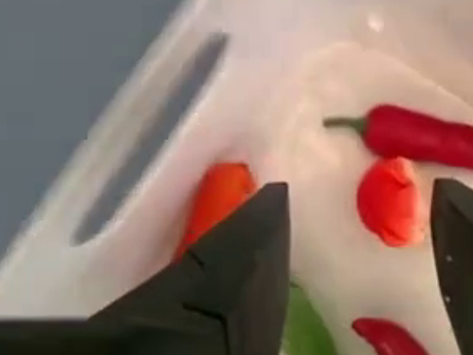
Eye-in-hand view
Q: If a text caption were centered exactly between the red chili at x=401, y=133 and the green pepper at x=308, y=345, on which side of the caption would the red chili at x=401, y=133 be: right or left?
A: right
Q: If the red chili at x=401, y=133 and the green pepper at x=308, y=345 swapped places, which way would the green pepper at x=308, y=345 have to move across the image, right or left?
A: right
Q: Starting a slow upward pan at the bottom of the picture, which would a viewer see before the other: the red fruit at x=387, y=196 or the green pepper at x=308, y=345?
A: the green pepper
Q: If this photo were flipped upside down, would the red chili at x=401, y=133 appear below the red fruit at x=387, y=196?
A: yes
